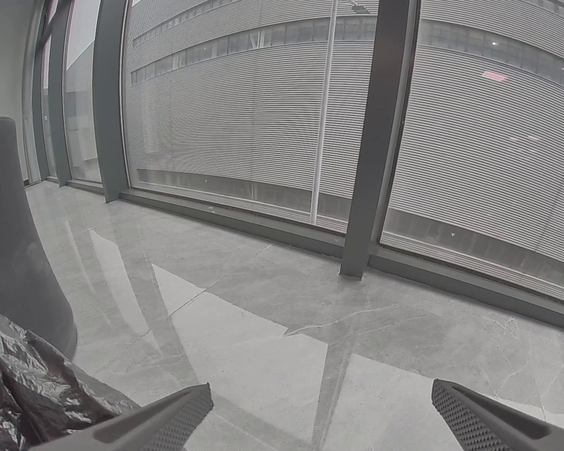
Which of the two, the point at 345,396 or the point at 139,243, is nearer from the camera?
the point at 345,396

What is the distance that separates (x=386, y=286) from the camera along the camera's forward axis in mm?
530

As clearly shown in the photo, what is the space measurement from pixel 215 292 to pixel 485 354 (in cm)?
60.5

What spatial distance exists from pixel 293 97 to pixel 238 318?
624mm

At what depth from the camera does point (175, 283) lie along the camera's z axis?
557mm

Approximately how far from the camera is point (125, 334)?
399mm

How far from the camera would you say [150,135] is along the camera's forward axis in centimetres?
108.3

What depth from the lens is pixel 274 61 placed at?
0.67 meters

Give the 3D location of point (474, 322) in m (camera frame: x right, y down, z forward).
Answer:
(0.433, 0.207, 0.390)

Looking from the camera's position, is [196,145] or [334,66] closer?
[334,66]

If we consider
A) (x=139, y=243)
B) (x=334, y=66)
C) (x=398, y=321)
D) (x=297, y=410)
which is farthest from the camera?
(x=139, y=243)

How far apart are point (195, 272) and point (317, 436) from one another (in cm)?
48.4

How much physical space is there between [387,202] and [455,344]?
392 mm

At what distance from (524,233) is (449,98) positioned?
39.0cm

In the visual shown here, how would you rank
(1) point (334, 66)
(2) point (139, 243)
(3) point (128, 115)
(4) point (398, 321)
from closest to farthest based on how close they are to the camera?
1. (4) point (398, 321)
2. (1) point (334, 66)
3. (2) point (139, 243)
4. (3) point (128, 115)

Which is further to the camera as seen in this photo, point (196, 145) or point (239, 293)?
point (196, 145)

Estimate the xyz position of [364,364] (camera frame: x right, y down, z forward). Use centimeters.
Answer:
(13.6, 23.1, 33.4)

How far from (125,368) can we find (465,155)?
83.9cm

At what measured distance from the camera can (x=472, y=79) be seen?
1.313 feet

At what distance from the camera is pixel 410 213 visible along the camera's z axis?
0.57 metres

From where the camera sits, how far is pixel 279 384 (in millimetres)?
310

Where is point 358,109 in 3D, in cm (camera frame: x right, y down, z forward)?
(19.6, -32.1, 59.6)

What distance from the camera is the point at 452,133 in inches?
18.25
